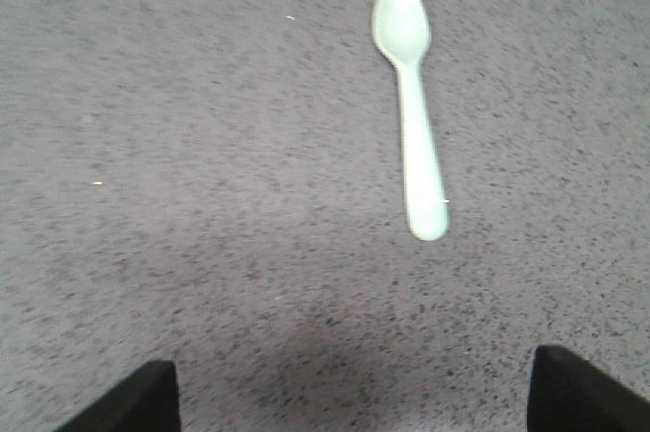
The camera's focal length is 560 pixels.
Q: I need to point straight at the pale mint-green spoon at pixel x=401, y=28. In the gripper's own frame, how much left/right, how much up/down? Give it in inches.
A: right: 1.3 inches and up: 2.8 inches
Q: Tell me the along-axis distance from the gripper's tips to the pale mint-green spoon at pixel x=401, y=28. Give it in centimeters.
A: approx. 25.3 centimeters
